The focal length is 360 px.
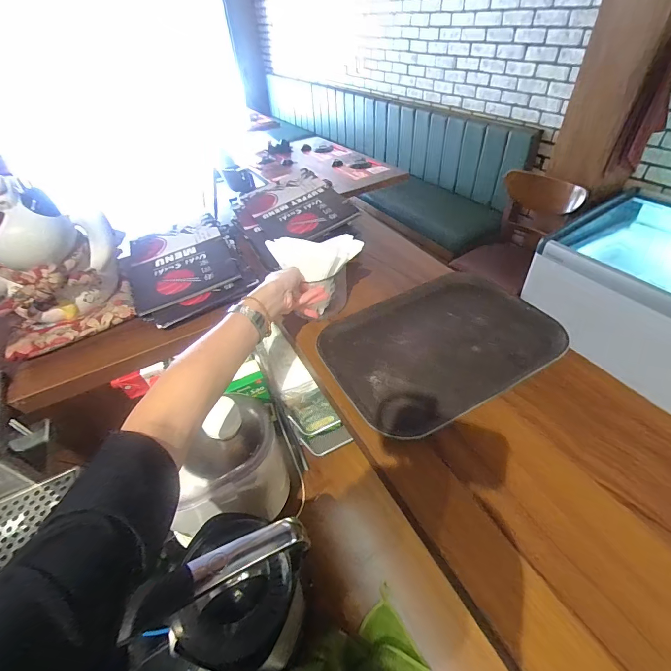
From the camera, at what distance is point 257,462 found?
580mm

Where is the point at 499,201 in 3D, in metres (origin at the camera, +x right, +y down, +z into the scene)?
(1.111, -0.908, 2.422)

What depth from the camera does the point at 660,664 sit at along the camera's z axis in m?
0.301

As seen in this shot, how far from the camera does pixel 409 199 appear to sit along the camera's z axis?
2730mm

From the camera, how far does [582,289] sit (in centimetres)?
153.7

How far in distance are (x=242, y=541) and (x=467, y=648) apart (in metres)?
0.403

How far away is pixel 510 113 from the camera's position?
2155mm

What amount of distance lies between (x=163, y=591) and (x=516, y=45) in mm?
2747

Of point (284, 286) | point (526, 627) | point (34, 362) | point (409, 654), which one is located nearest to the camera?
point (526, 627)

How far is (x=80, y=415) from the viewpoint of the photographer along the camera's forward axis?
68.9cm

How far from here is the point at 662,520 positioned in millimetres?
375

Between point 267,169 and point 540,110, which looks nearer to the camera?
point 540,110

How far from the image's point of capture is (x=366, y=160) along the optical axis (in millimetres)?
2434

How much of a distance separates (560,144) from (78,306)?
6.877ft

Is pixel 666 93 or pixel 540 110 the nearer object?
pixel 666 93

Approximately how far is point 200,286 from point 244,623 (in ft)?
1.739

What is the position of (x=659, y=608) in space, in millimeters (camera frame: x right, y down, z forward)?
(295, 249, 326)

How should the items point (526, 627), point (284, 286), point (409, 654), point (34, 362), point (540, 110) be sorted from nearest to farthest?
point (526, 627) < point (284, 286) < point (409, 654) < point (34, 362) < point (540, 110)

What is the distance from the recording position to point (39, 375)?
59.0cm

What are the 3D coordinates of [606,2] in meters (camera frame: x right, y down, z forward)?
(1.030, -1.268, 1.362)

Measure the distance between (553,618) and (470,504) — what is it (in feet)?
0.369

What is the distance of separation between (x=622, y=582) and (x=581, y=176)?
1.924m

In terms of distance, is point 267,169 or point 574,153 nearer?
point 574,153
